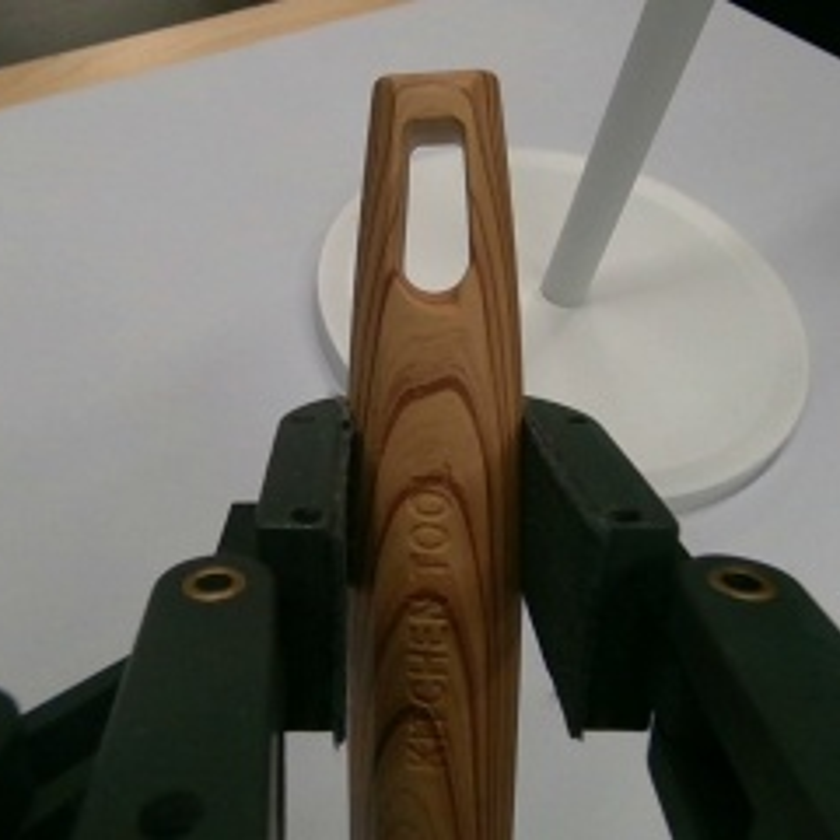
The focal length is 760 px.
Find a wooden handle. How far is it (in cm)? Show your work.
Location: (435, 456)
Edges: (360, 454), (514, 456)
Size in the image = sqrt((514 - 360)^2 + (456 - 454)^2) = 154 px
True size: about 1.9 cm
Distance = focal length * true size / size in the image = 760 * 1.9 / 154 = 9.4 cm
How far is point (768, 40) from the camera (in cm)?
51.2
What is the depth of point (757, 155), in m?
0.423
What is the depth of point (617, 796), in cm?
21.1
